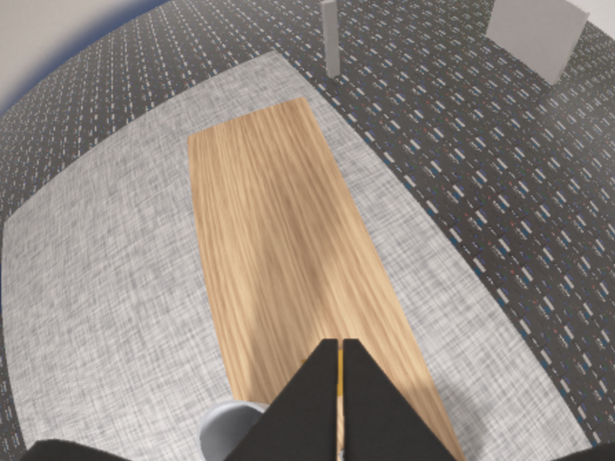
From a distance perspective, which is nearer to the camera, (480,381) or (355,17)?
(480,381)

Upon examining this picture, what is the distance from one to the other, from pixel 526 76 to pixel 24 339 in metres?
2.777

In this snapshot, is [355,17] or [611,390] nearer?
[611,390]

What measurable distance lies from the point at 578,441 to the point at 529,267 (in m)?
1.176

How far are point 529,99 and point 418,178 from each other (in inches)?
43.96

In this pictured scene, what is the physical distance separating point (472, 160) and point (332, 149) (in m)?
1.329

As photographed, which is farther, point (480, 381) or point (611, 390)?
point (611, 390)

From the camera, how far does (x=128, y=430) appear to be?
11.75 inches

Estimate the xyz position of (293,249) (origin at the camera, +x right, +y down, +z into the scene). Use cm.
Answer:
(-1.6, 2.3, 37.5)

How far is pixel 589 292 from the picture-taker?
1061 millimetres

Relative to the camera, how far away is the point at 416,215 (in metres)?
0.374

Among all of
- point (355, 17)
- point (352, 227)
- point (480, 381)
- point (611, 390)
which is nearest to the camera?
point (480, 381)

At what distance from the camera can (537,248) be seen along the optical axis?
120.6 cm

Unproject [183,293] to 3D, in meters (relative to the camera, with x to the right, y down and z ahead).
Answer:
(-0.153, 0.076, 0.369)

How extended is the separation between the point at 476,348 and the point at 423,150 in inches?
55.23

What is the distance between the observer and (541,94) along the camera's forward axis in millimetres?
1647

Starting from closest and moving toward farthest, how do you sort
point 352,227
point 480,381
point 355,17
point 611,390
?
point 480,381 < point 352,227 < point 611,390 < point 355,17

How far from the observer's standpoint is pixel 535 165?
4.594 ft

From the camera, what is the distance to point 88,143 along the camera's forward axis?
197.6 centimetres

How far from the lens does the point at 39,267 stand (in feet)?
1.391

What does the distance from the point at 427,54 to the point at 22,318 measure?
96.34 inches

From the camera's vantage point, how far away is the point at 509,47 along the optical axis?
6.053 feet

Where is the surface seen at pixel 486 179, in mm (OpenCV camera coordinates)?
(882, -257, 1402)
